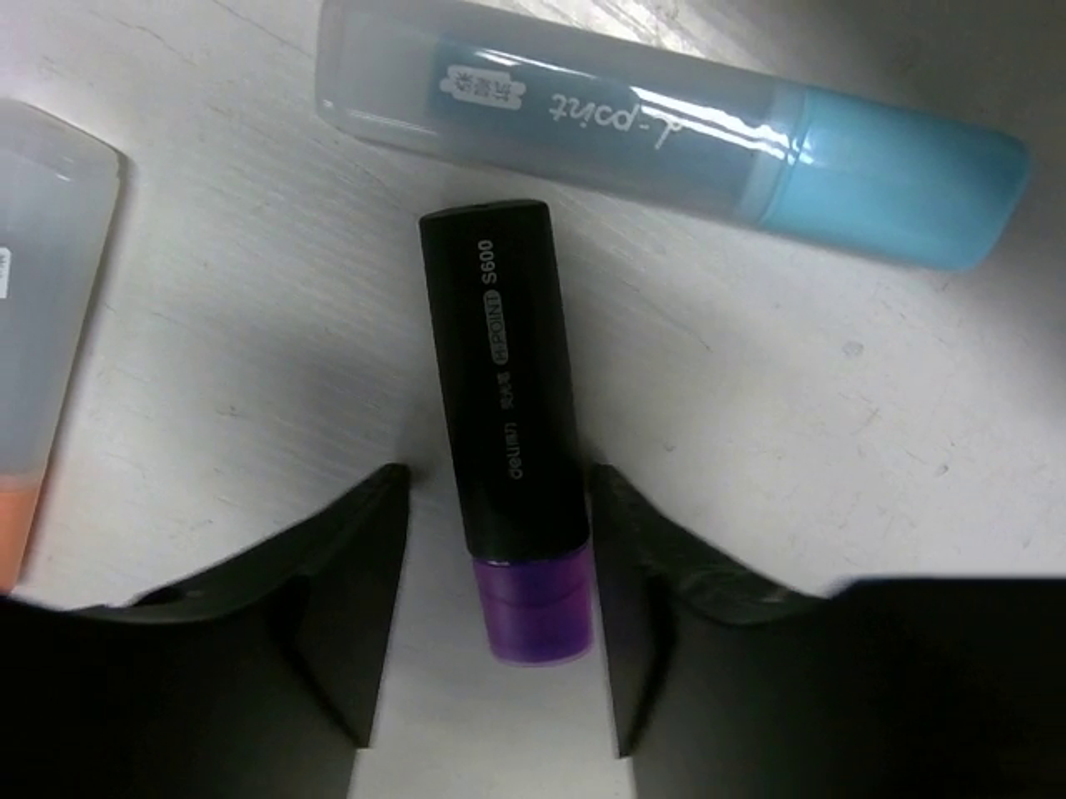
(1) Looking at the picture, what's the actual width of the blue cap seen at <900, 178> (millimeters)?
Solution: approx. 23 millimeters
(2) Find the distance between the blue cap seen at <900, 178> and the camera. Measure in millimeters.
Solution: approx. 107 millimeters
(3) Estimate how far the blue cap seen at <900, 178> lies from the purple cap seen at <538, 611> in the physical scene. Measure in millimeters.
Solution: approx. 110 millimeters
